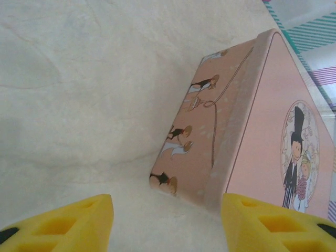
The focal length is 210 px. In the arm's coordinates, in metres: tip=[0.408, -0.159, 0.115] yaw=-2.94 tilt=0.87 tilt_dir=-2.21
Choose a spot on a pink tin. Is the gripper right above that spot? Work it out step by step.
Pink tin: at (253, 151)
Spot straight below the gripper: (88, 178)
Gap right in the image ≈ 0.091 m
Gap up in the image ≈ 0.020 m
Image right, in the arm's axes = (cos(yaw), sin(yaw)) = (cos(-2.94), sin(-2.94)) = (-0.980, -0.200)
Image up, in the arm's axes = (-sin(yaw), cos(yaw)) = (0.200, -0.980)
Move = gap right × image right + gap up × image up = 0.091 × (-0.980, -0.200) + 0.020 × (0.200, -0.980) = (-0.085, -0.038) m
Goal = tip + move = (0.408, -0.159) + (-0.085, -0.038) = (0.323, -0.197) m
Length of the move = √((-0.085)² + (-0.038)²) = 0.093 m
Lined up (within 0.02 m)? 0.093 ≥ 0.02, so no
